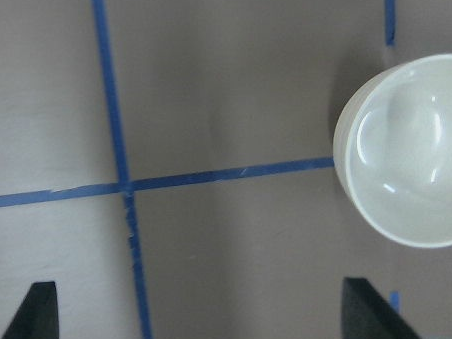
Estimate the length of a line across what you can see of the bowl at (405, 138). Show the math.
True size ~ 13.9 cm
Opposite edges: (405, 63), (405, 244)
Size in the image = 244 - 63 = 181 px
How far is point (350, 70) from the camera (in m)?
0.401
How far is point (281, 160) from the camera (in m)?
0.408
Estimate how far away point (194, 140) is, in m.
0.398
